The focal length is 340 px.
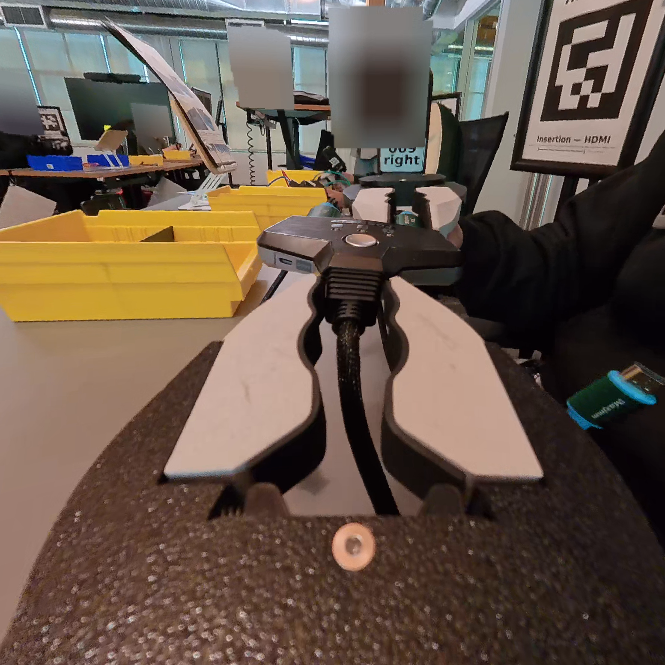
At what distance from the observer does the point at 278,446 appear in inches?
2.72

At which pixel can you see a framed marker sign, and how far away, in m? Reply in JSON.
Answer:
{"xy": [591, 63], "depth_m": 0.501}

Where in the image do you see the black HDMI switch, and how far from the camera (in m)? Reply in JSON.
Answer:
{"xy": [359, 243], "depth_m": 0.159}

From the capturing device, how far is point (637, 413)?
232 mm

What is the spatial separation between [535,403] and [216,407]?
70mm

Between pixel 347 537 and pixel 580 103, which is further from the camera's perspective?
pixel 580 103

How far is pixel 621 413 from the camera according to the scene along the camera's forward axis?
152 mm

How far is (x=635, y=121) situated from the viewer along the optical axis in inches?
18.28

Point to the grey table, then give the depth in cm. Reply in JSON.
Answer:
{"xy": [34, 388], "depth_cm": 33.9}

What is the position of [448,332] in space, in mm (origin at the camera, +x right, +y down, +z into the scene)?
(33, 0, 95)

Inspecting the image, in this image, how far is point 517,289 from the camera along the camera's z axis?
1.211 feet

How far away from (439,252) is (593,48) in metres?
0.652

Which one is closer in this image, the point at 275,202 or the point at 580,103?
the point at 580,103

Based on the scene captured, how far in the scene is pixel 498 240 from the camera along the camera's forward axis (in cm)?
35.7

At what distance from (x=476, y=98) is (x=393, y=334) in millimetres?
5591

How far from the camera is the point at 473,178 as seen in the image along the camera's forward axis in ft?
3.899

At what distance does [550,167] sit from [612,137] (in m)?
0.117

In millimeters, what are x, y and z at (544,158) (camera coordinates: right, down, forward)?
(414, -342, 619)

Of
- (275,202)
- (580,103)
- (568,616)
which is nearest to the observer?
(568,616)

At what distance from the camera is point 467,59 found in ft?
13.386
